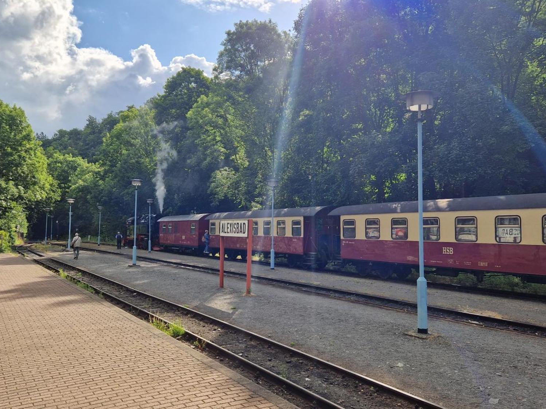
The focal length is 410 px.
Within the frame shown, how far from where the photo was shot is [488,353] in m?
7.54

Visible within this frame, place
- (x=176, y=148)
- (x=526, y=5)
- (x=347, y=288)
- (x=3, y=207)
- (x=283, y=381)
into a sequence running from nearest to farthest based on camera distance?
(x=283, y=381)
(x=347, y=288)
(x=526, y=5)
(x=3, y=207)
(x=176, y=148)

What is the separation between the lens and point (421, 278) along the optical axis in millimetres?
8737

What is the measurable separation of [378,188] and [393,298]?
42.3 ft

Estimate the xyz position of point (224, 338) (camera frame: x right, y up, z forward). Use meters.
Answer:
(-1.02, -2.80, 8.52)

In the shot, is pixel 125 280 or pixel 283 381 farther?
pixel 125 280

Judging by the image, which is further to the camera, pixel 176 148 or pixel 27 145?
pixel 176 148

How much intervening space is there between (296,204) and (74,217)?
52.9 metres

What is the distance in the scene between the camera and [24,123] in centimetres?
3950

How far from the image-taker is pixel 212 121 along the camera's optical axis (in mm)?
39384

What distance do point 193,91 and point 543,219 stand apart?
45404mm

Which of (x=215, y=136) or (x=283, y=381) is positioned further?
(x=215, y=136)

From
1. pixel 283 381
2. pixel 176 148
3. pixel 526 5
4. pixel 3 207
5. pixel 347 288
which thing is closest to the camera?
pixel 283 381

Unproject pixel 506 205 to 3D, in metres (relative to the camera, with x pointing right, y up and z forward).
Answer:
(7.30, -0.04, 13.04)

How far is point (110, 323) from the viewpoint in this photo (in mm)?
8999

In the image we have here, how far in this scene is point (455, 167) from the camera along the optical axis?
19.3 meters

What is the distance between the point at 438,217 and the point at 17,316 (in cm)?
1324

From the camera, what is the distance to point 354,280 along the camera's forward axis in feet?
54.2

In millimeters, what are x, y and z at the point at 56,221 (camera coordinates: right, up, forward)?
(-38974, -3003, 72339)

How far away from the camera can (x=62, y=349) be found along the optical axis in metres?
7.02

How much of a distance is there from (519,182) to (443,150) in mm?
3761

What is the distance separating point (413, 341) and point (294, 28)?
25.8 m

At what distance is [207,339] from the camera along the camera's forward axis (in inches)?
324
